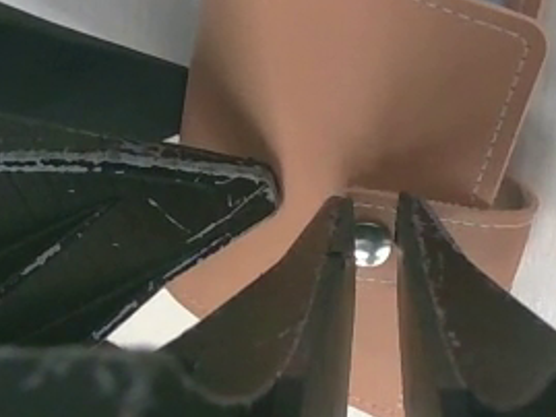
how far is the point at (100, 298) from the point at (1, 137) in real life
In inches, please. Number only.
1.6
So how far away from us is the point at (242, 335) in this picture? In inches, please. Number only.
3.4
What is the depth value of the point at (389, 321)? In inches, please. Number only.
6.8
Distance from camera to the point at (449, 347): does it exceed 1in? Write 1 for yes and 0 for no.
1
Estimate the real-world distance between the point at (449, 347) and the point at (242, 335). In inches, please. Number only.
0.8
